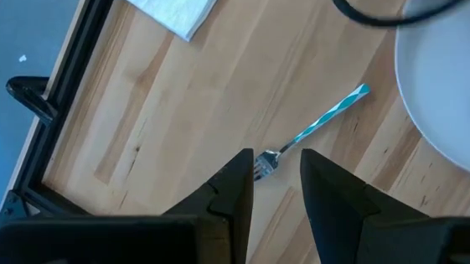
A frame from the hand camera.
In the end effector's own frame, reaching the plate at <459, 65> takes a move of 0.207 m right, 0.007 m up and 0.195 m forward.
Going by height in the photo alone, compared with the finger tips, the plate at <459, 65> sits higher.
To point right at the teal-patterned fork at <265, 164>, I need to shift 0.001 m left and 0.108 m down.
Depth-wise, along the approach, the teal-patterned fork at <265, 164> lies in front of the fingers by 0.185 m.
